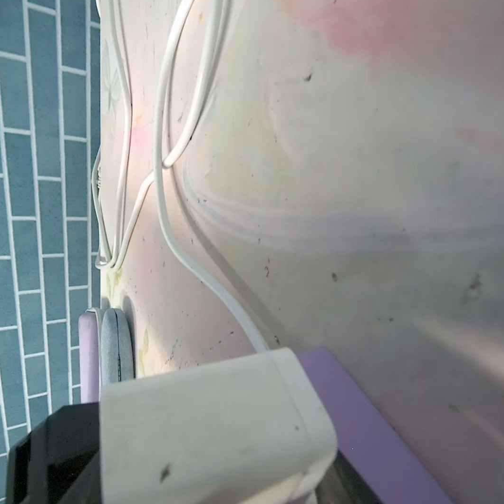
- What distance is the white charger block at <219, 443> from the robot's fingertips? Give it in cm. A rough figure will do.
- approximately 3 cm
